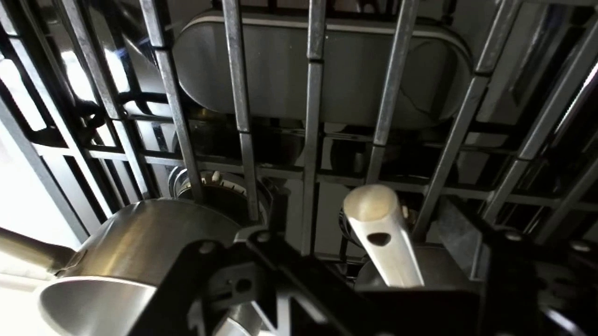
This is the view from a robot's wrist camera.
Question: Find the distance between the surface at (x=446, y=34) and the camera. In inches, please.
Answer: About 9.1 in

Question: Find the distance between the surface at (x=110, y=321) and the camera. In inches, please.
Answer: About 13.5 in

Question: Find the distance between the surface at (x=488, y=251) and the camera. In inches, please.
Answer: About 4.2 in

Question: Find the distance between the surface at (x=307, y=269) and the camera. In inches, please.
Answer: About 3.7 in

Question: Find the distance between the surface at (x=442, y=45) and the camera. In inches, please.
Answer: About 9.3 in

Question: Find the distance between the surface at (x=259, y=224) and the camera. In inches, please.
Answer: About 13.7 in

